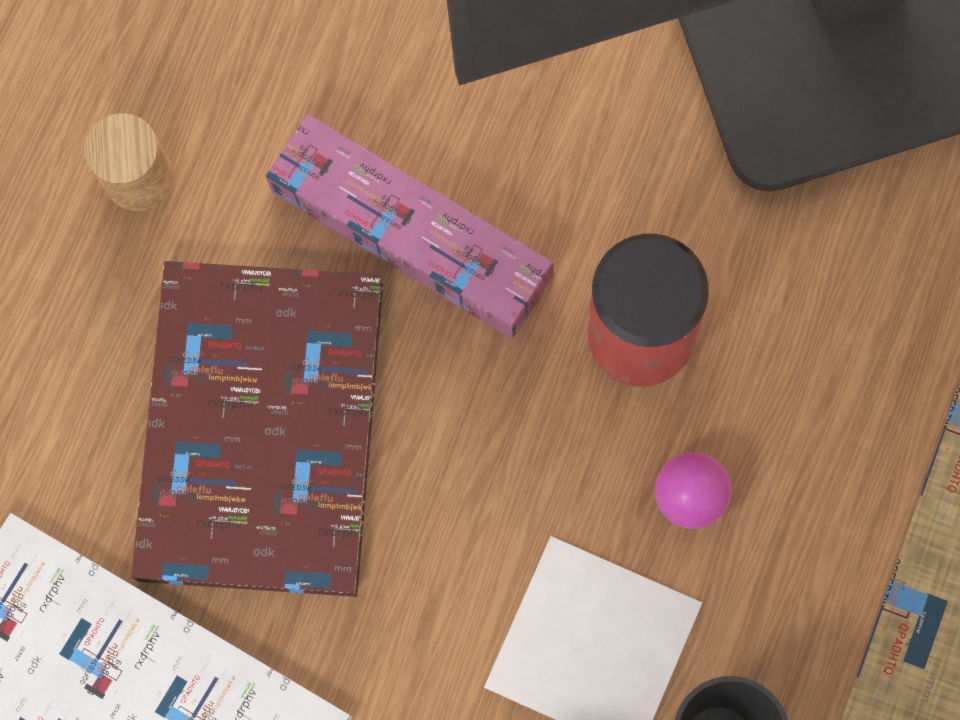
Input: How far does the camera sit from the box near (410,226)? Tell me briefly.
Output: The distance from the camera to the box near (410,226) is 4.3 feet.
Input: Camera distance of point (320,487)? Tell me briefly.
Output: Relative to the camera, point (320,487) sits at a depth of 4.3 feet.
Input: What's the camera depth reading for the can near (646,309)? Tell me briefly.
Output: The distance from the camera to the can near (646,309) is 4.0 feet.
